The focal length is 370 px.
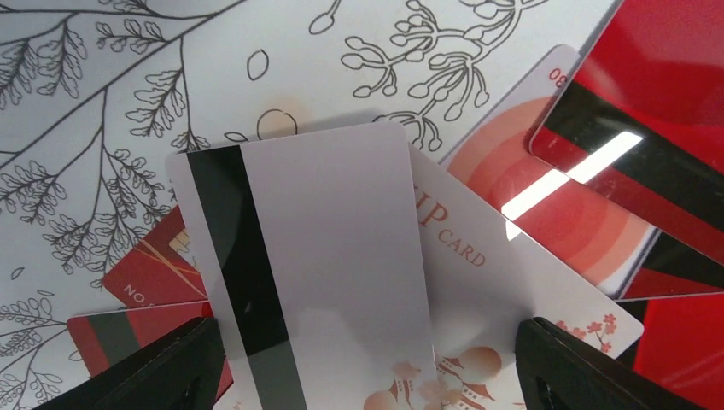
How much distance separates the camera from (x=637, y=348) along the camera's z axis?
0.101 meters

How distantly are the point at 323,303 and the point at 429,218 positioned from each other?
0.033 meters

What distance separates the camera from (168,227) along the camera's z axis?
0.291ft

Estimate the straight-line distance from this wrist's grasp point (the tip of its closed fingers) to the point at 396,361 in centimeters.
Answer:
1.0

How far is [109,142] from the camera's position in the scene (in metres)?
0.082

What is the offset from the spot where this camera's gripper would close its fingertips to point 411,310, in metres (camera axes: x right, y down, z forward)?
(0.010, -0.008, -0.004)

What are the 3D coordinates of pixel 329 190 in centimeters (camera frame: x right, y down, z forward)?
(-0.8, -0.3, 8.2)

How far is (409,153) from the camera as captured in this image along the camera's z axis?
0.262 feet

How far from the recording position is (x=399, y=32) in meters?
0.076

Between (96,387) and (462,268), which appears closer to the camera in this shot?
(96,387)

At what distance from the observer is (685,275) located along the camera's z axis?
0.312ft

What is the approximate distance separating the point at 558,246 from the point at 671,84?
4.3 centimetres

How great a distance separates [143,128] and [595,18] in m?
0.099

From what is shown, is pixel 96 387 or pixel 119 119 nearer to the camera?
pixel 96 387

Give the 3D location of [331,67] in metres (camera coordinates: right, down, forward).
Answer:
(-0.007, -0.029, 0.078)

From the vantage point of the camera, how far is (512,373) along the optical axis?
0.103m

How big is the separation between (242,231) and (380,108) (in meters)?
0.042

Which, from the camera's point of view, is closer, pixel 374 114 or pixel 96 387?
pixel 96 387

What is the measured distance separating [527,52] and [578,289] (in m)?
0.060

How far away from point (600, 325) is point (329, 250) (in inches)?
2.98

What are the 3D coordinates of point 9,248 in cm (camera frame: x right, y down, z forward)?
(-8.7, 1.1, 9.0)

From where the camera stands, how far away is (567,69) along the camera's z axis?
7.8cm

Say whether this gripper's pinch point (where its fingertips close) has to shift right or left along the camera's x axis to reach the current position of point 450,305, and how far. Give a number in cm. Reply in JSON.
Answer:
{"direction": "right", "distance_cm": 2.0}

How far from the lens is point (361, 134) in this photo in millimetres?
78
